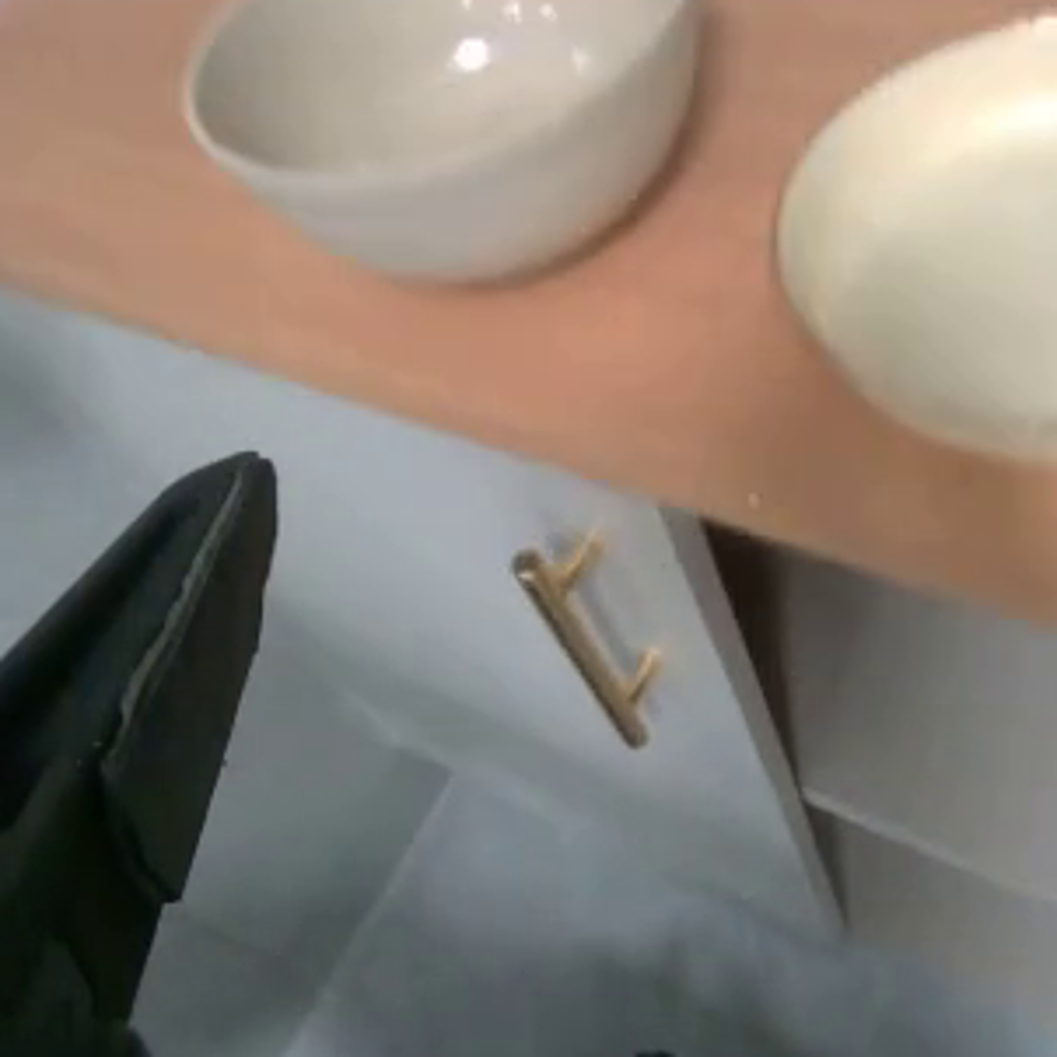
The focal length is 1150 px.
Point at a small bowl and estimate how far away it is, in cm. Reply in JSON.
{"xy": [446, 61], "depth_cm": 37.9}
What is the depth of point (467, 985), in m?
1.011
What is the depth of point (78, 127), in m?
0.454
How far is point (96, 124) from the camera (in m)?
0.452
